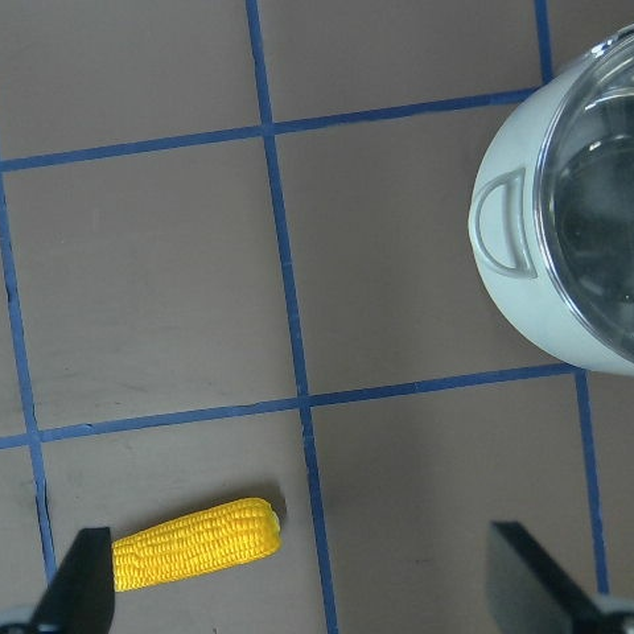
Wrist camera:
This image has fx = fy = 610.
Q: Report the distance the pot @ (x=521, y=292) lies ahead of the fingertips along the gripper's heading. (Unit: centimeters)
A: 29.0
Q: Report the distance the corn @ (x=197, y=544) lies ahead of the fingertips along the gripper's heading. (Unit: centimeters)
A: 31.9
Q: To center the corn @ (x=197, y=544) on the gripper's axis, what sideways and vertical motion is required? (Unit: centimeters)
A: 5.2 to the left and 16.0 down
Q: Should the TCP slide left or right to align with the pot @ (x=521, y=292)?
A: right
